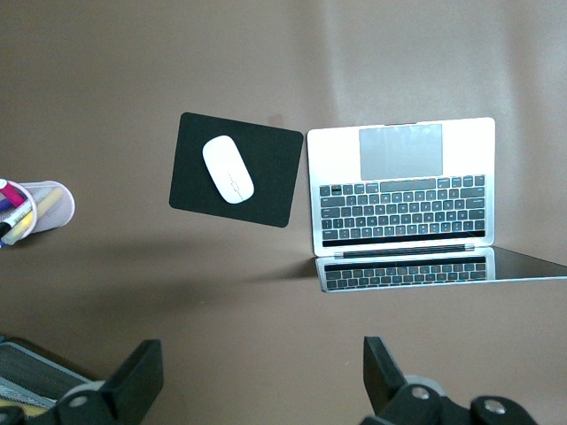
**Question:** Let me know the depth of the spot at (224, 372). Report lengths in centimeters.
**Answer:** 61.5 cm.

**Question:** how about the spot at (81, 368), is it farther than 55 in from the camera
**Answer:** Nope.

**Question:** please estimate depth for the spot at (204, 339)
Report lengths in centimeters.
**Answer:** 60.9 cm.

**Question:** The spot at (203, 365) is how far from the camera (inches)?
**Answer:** 24.2 in.

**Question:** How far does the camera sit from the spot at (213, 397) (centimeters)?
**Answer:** 62.2 cm.

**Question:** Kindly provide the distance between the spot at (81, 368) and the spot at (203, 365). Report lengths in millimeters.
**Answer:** 225 mm.

